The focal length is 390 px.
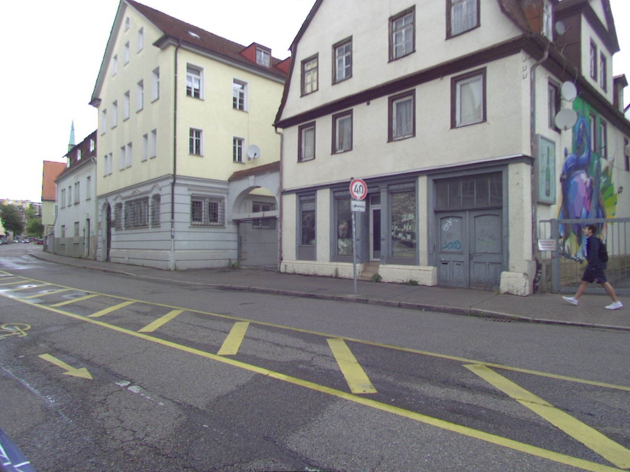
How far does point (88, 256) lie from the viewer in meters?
28.3

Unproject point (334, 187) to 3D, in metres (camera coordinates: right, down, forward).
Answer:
(0.74, -1.83, 15.40)

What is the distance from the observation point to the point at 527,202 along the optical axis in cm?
1079

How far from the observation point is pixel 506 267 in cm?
1101

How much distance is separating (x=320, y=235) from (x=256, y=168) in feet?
26.0

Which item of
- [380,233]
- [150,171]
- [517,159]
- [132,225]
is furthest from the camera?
[132,225]

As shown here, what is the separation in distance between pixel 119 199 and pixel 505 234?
71.0 feet

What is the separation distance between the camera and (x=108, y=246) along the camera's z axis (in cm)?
2633

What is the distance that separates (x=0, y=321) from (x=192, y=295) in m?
4.70

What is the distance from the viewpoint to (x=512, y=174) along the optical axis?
428 inches

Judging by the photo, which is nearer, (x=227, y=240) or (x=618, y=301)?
(x=618, y=301)

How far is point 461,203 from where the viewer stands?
14246mm

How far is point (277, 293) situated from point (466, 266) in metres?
5.73

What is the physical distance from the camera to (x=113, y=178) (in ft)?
79.8

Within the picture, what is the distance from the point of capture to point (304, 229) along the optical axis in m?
16.9

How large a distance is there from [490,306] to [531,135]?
202 inches

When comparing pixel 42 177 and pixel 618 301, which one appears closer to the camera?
pixel 618 301

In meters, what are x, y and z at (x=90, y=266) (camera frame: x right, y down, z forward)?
(-13.21, 1.74, 22.63)

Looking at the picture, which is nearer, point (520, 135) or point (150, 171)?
point (520, 135)

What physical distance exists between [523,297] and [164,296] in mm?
9567

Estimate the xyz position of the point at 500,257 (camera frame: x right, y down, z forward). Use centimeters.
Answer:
(523, 60, 1128)

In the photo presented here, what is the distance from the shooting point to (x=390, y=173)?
13599 millimetres

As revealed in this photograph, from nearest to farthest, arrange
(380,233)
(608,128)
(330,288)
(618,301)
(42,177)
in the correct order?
1. (618,301)
2. (330,288)
3. (380,233)
4. (608,128)
5. (42,177)
